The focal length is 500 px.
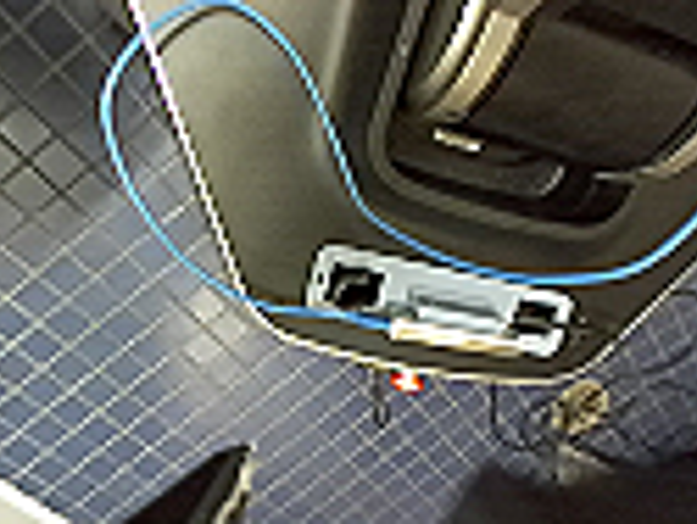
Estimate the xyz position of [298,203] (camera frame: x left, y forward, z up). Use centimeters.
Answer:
(3.6, 35.2, 4.1)

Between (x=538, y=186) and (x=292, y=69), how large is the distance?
0.787ft

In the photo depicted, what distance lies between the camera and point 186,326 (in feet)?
2.395

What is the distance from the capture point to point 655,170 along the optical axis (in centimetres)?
33.5

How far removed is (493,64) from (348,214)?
0.140m

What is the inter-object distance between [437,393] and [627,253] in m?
0.528

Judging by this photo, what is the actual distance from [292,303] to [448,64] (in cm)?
19.1

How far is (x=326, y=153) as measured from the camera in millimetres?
348

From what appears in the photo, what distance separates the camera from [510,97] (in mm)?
284

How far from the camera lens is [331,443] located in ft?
2.882

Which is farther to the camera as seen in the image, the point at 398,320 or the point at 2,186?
the point at 2,186

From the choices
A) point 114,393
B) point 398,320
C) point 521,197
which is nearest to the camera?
point 398,320

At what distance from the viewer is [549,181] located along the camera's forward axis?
1.461 ft

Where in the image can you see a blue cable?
(331, 142)

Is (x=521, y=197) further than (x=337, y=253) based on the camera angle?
Yes

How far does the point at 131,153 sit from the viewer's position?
24.70 inches

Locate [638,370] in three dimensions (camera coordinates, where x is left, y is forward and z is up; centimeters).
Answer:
(-56.9, 100.4, -21.5)

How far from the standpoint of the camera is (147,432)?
77.6 centimetres
